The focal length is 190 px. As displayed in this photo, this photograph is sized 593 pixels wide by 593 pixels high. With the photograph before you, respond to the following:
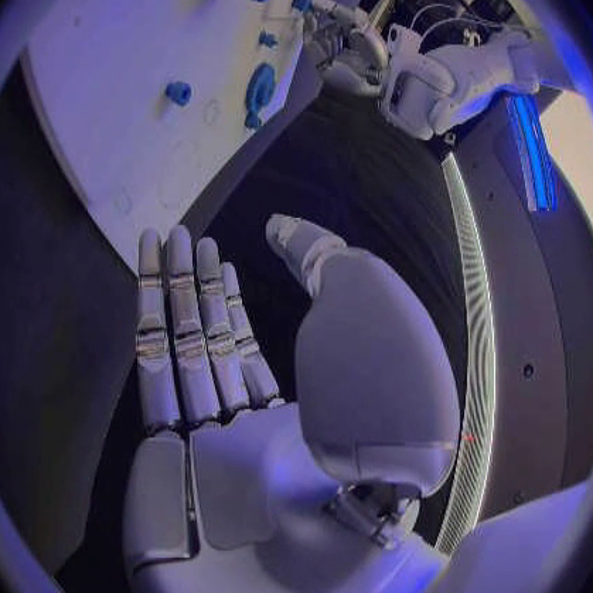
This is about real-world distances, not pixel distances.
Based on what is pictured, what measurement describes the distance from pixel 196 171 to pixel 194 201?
47mm

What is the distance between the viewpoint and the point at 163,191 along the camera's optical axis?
15.0cm

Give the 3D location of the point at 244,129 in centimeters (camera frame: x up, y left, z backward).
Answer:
(20.9, 7.9, -24.6)

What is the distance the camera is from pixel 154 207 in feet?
0.486

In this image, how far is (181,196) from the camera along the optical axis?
187 millimetres

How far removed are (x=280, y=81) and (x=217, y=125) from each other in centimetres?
18.1

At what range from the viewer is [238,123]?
0.219 meters

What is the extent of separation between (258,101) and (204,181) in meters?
0.118

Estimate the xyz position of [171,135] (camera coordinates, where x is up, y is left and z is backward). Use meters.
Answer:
(0.113, 0.106, -0.120)

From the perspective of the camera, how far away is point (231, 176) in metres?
0.308

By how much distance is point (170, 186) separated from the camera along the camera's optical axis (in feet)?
0.515

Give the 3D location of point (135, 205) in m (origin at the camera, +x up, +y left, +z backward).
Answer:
(0.062, 0.137, -0.119)

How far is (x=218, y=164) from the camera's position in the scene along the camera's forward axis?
236 millimetres

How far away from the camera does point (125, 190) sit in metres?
0.100

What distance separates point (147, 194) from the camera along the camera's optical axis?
129 mm

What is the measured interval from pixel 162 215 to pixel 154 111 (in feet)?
0.322
